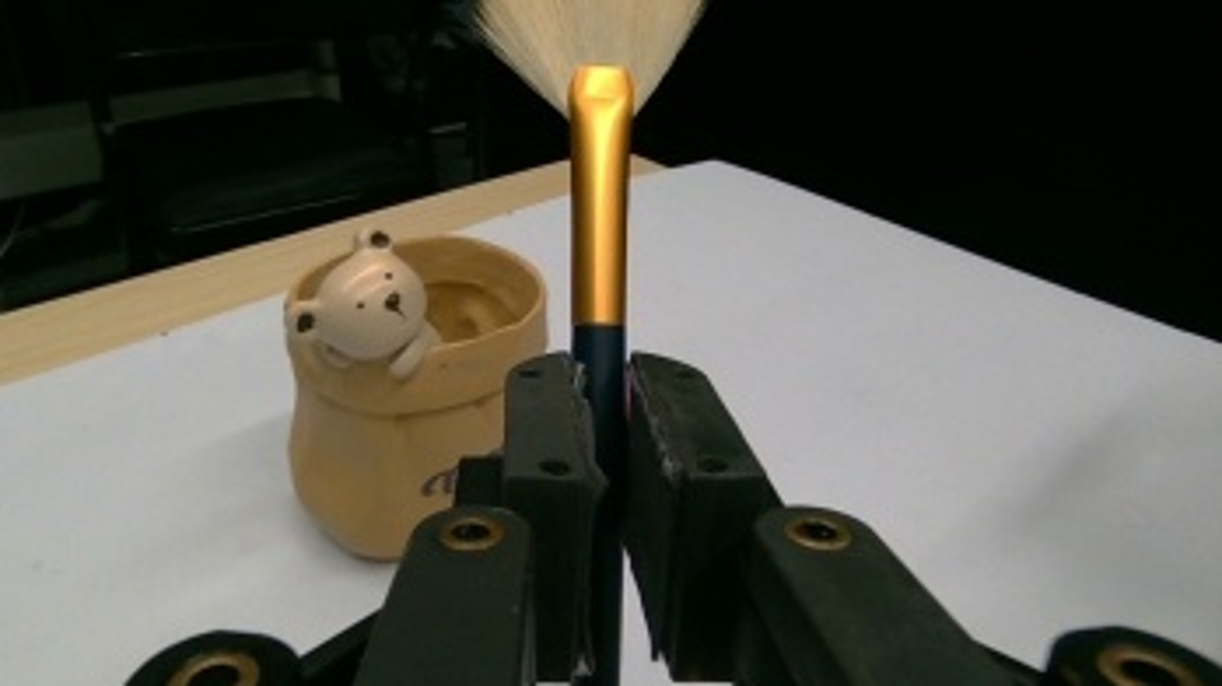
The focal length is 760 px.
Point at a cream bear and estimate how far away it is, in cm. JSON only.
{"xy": [362, 320], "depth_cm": 18.1}
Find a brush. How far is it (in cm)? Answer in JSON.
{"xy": [589, 50], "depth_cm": 9.7}
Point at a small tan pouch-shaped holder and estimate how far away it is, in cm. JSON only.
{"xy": [386, 428], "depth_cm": 21.0}
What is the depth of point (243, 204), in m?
1.003
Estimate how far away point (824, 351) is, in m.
0.355
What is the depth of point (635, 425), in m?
0.092
